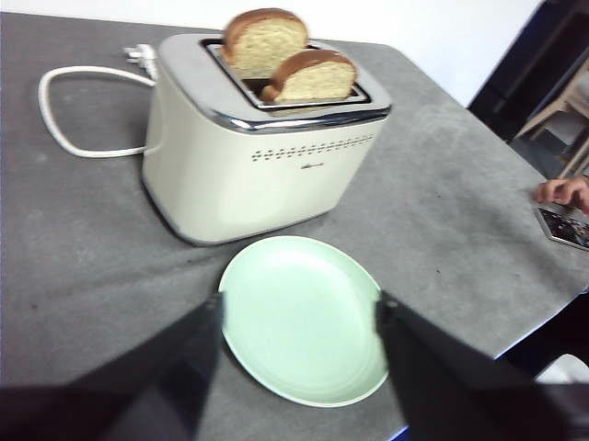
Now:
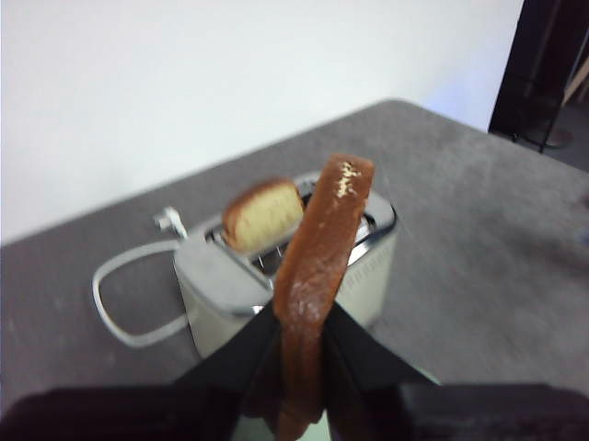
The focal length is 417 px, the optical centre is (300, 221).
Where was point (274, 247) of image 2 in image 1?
[269, 84]
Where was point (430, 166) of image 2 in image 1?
[409, 115]
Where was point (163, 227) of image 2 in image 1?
[133, 58]
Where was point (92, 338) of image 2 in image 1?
[26, 131]
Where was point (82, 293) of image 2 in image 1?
[25, 86]
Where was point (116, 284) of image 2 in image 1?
[66, 94]
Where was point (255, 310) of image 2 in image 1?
[237, 124]
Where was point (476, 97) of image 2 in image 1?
[458, 87]
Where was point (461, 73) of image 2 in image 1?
[457, 54]
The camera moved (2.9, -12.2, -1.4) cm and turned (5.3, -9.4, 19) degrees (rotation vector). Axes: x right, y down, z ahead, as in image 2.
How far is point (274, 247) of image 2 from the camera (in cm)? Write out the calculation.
Match in image 1: (269, 84)
Lens distortion: small
Without the rotation = (269, 84) rotated by (-5.3, 9.4, -19) degrees = (301, 132)
Parallax in y = 132 - 247 = -115 px
Pixels from centre = 132 - 221 = -89 px
Depth = (focal length * move down - pixels from centre * move ahead) / parallax = (417 * (-12.2) - (-89) * (-1.4)) / (-115) = (-5087.4 - 124.6) / (-115) = -5212 / (-115) = 45.3 cm
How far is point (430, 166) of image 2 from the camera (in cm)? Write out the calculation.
Match in image 1: (409, 115)
Lens distortion: small
Without the rotation = (409, 115) rotated by (-5.3, 9.4, -19) degrees = (445, 109)
Parallax in y = 109 - 166 = -57 px
Pixels from centre = 109 - 221 = -112 px
Depth = (focal length * move down - pixels from centre * move ahead) / parallax = (417 * (-12.2) - (-112) * (-1.4)) / (-57) = (-5087.4 - 156.8) / (-57) = -5244.2 / (-57) = 92.0 cm
